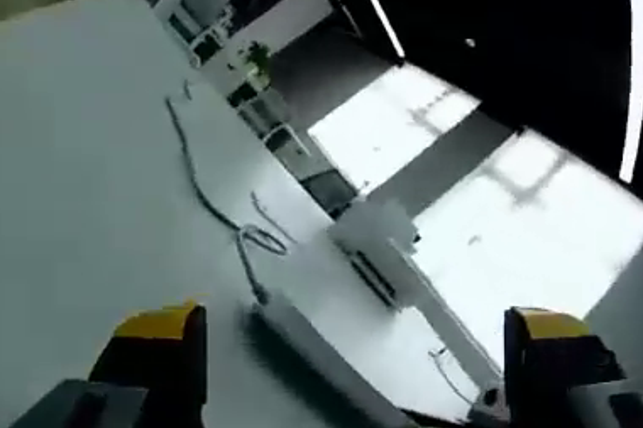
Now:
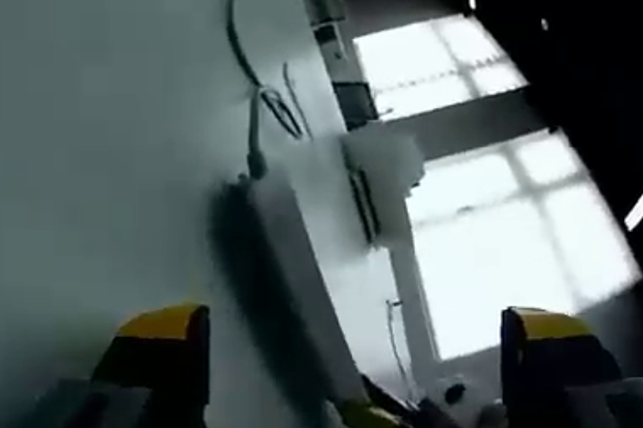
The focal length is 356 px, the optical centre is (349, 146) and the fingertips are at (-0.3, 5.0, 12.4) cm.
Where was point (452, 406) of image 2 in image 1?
[493, 407]
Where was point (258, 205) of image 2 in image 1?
[274, 320]
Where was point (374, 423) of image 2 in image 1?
out of view
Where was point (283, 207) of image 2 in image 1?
[293, 317]
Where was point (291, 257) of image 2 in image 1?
[313, 346]
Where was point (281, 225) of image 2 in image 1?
[296, 326]
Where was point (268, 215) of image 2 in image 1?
[285, 325]
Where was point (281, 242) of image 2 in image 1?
[301, 337]
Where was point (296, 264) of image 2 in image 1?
[318, 349]
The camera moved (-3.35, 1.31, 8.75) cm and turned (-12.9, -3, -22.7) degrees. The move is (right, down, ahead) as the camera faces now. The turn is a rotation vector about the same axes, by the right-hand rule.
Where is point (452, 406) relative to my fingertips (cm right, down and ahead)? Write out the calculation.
In image 1: (493, 407)
Lens distortion: too large to triangulate
Estimated depth ~ 25.8 cm
Right of the camera ~ 9.7 cm
Down from the camera ~ 24.4 cm
From the fingertips = (right, down, depth) - fingertips = (9.7, 24.4, 25.8) - (-0.3, 5.0, 12.4) = (10.0, 19.4, 13.4) cm
Is that point where the fingertips would close? no
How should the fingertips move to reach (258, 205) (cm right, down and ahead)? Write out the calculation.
In image 1: (274, 320)
Lens distortion: too large to triangulate
Estimated depth ~ 20.0 cm
Right of the camera ~ -5.3 cm
Down from the camera ~ 3.4 cm
From the fingertips = (right, down, depth) - fingertips = (-5.3, 3.4, 20.0) - (-0.3, 5.0, 12.4) = (-5.0, -1.6, 7.6) cm
Is that point where the fingertips would close? no
